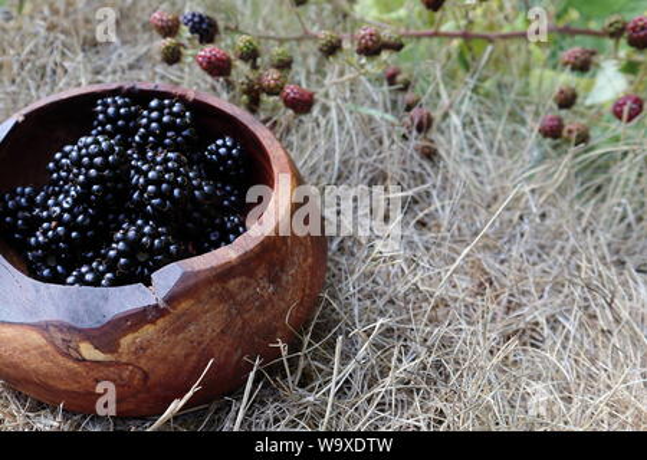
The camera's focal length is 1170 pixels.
the blackberry at pixel 91,168 width across: 2.2 centimetres
depth of the bramble stem: 47.9 centimetres
spatial distance the blackberry at pixel 91,168 to the bramble stem at pixel 447,35: 17.1 centimetres
